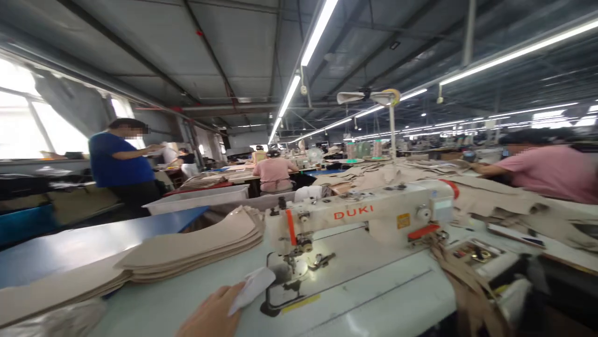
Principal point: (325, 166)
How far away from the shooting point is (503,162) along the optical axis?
4.016ft

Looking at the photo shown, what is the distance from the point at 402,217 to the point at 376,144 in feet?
1.545

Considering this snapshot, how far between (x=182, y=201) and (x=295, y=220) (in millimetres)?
1340

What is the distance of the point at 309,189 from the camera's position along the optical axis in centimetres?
125.3

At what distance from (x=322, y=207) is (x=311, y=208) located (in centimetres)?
2.6

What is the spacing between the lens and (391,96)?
704 mm

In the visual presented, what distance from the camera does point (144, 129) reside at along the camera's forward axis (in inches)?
65.28

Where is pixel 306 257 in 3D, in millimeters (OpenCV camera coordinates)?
(-54, 351, 436)

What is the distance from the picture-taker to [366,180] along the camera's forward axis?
3.720 feet

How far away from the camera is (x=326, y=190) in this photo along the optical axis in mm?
1269

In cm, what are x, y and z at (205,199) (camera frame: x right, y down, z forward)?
(-92.5, 34.8, 116.7)

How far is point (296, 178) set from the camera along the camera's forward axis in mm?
2242

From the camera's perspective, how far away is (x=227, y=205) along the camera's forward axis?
1.131 metres

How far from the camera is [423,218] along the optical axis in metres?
0.438

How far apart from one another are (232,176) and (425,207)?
2.072 m

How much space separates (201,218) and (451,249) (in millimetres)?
1306

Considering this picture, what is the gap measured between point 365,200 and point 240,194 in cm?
133.3

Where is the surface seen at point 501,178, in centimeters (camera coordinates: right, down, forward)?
(164.5, 16.1, 139.9)
